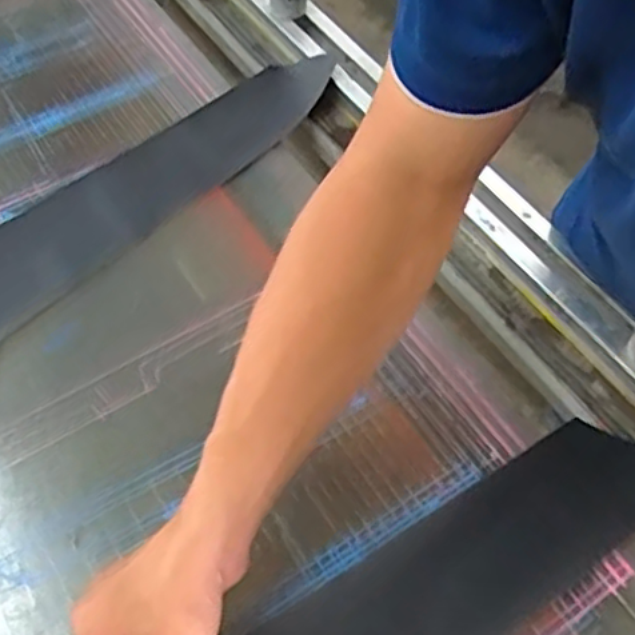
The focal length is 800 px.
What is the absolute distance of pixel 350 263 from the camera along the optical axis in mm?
452

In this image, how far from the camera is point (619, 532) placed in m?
0.551

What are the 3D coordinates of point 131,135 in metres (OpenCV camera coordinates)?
(-0.175, -0.171, 0.740)

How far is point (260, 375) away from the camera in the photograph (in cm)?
46.0

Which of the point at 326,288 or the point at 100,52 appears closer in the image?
the point at 326,288

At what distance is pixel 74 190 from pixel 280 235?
18.9 cm

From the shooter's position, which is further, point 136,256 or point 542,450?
point 136,256

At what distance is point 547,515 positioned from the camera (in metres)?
0.546

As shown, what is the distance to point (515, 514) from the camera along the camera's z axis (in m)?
0.543

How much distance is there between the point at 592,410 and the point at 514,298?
11.1 cm

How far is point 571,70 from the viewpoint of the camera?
361mm

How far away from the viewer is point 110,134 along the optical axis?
0.736m

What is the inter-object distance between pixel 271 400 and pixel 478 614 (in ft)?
0.661

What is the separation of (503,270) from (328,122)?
227 mm

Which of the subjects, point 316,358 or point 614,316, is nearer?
point 316,358

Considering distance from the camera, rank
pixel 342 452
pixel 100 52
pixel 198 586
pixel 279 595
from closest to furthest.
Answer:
pixel 198 586 < pixel 279 595 < pixel 342 452 < pixel 100 52

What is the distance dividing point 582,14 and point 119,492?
1.398ft

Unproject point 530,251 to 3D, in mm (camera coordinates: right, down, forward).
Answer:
(174, -55, 661)

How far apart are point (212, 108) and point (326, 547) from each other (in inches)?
16.69

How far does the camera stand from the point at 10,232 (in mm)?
677

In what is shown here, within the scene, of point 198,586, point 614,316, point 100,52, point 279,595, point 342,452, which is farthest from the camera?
point 100,52

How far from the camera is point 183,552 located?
17.57 inches

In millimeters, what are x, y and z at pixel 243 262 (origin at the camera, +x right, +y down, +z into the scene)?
(-63, -47, 679)
